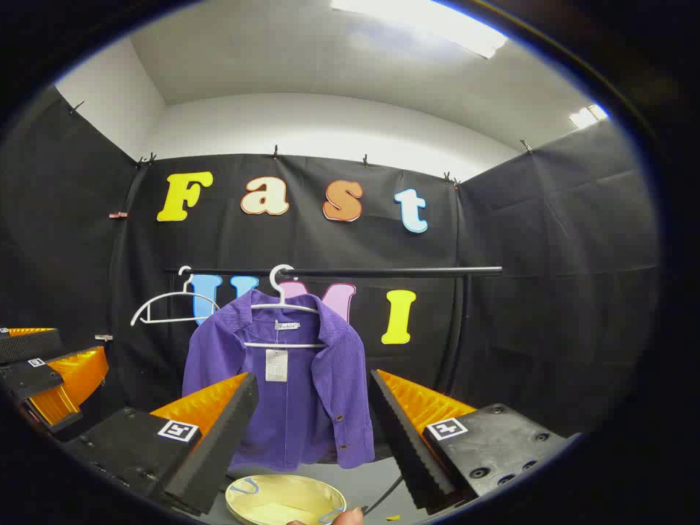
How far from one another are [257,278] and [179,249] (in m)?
0.40

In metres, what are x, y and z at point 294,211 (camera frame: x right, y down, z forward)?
(-0.248, -0.267, 1.024)

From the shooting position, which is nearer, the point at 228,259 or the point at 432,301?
the point at 228,259

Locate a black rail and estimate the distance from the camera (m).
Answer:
(346, 272), 0.431 m

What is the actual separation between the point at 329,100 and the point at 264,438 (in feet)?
7.46

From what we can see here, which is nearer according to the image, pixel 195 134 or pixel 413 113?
pixel 195 134

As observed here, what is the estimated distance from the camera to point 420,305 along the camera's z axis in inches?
46.67

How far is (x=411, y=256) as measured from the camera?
1177 millimetres

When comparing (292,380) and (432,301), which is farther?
(432,301)

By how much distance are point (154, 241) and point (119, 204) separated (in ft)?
1.12

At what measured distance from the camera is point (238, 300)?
41.6 centimetres

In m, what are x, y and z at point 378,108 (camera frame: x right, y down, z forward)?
(0.301, -1.458, 1.572)

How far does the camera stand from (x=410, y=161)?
4.774ft

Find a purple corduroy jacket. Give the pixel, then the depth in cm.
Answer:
[289, 378], 47.6 cm

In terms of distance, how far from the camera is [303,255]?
101.0 cm

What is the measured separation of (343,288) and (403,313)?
35.6 centimetres

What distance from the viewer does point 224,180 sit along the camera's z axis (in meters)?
0.94

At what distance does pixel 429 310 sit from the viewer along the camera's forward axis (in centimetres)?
120.5

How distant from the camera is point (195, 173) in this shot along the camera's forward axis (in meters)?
0.89

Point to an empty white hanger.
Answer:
(172, 306)

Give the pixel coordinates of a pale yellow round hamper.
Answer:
[285, 499]
